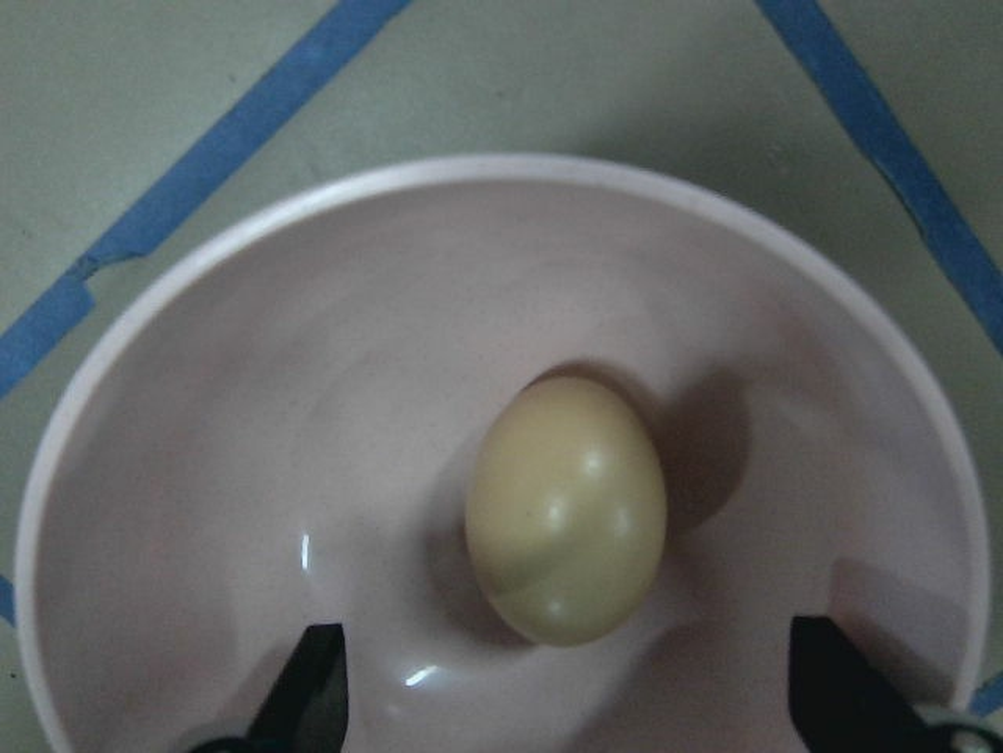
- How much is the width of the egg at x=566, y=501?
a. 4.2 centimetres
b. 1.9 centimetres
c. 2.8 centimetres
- a
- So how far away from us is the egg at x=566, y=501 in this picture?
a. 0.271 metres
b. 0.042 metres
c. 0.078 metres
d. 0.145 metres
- d
